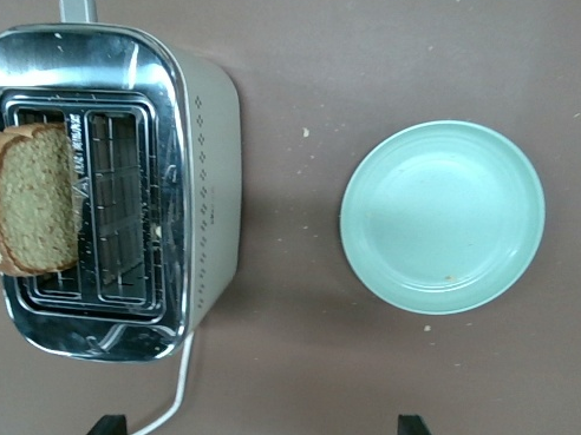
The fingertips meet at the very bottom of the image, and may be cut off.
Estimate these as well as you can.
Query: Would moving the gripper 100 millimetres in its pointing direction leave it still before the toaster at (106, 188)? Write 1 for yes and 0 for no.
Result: 1
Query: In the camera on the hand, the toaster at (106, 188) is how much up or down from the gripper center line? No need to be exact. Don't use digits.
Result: Up: ninety-four millimetres
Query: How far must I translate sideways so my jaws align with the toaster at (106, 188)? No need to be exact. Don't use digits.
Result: Left: one hundred thirty millimetres
